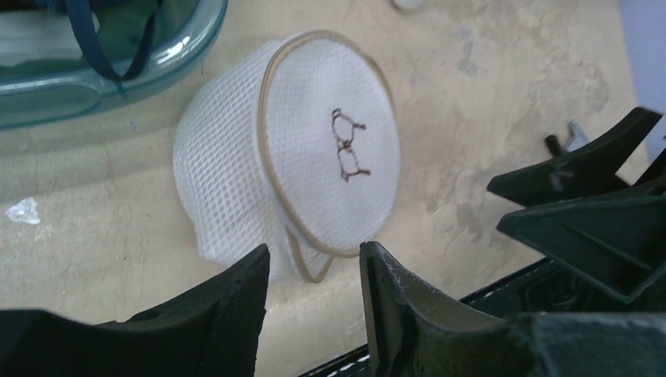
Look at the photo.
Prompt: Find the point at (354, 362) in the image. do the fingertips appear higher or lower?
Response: Higher.

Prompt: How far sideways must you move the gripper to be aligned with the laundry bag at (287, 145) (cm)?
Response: 2.3 centimetres left.

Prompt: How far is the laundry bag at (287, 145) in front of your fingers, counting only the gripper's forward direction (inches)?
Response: Approximately 3.2 inches.

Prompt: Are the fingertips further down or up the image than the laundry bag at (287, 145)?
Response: Down.

